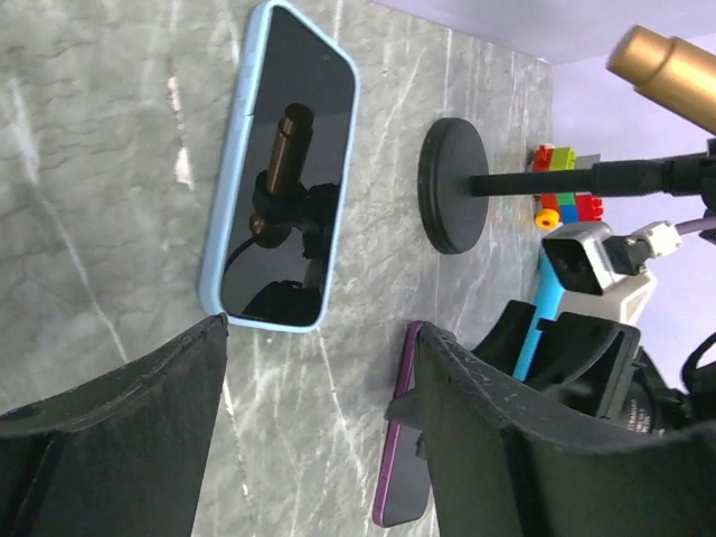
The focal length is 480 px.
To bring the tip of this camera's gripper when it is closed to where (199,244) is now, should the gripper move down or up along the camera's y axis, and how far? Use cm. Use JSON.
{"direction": "up", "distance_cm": 2.9}

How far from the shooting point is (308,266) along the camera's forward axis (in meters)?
0.25

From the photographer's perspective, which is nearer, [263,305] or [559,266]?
[263,305]

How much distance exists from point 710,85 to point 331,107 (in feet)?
0.66

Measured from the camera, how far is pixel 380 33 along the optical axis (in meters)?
0.31

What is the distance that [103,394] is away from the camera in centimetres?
8.4

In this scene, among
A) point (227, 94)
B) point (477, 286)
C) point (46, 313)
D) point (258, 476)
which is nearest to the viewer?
point (46, 313)

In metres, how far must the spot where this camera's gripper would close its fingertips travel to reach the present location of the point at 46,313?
0.09

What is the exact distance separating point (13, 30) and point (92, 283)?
3.27 inches

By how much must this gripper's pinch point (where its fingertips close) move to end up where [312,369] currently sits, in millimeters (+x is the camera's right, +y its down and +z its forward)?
(-14, 39, 122)

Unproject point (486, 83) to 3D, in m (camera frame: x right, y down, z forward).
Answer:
(0.121, -0.176, 0.463)

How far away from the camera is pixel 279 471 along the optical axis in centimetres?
25.1

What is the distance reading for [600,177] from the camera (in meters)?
0.33

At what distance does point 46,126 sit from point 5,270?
0.158 ft

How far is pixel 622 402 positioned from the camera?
0.845 ft

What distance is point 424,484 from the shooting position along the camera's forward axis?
1.242 ft

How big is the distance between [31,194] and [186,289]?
0.223 ft

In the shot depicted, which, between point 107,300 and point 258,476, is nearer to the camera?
point 107,300

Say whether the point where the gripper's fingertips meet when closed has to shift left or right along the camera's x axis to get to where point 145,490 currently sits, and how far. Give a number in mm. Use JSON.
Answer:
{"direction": "left", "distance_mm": 27}

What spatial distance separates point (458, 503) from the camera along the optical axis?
0.302 feet

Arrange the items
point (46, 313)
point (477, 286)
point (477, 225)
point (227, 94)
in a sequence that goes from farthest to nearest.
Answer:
point (477, 286), point (477, 225), point (227, 94), point (46, 313)

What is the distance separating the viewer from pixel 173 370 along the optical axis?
3.90 inches

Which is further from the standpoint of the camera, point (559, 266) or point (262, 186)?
point (559, 266)

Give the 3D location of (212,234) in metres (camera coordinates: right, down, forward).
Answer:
(-0.063, -0.015, 0.205)

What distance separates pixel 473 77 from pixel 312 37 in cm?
24.1

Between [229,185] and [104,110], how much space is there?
0.183ft

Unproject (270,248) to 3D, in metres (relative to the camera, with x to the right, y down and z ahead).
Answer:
(-0.041, -0.009, 0.224)
